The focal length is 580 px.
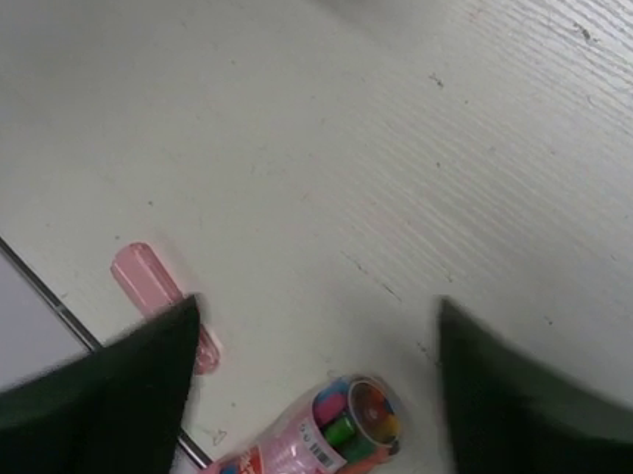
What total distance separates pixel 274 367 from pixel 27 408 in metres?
0.238

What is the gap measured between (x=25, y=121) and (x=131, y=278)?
134 mm

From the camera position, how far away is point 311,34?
10.99 inches

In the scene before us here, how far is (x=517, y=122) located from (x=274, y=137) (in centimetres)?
11.9

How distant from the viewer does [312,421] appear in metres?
0.255

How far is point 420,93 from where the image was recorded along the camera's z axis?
0.258 meters

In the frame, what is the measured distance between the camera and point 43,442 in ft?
0.236

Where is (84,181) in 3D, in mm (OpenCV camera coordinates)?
(-142, -34, 360)

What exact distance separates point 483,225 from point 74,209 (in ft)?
0.831

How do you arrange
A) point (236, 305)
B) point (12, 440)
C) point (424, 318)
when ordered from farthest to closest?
point (236, 305) → point (424, 318) → point (12, 440)

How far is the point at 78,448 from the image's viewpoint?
0.082 meters

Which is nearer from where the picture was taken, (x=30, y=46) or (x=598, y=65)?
(x=598, y=65)

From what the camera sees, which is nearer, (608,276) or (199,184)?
(608,276)

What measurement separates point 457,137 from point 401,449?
0.154 meters

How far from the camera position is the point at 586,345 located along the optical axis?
0.779ft

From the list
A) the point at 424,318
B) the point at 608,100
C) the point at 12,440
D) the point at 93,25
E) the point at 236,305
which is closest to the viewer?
the point at 12,440

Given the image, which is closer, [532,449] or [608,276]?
[532,449]

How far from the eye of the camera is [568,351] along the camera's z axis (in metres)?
0.241

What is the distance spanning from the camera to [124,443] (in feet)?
0.322

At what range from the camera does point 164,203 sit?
0.333 meters

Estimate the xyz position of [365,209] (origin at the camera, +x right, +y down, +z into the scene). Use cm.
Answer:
(2.4, -1.3, 27.7)

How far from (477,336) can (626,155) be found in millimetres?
151

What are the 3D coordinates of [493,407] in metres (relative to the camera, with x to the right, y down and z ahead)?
(0.028, 0.027, 0.090)
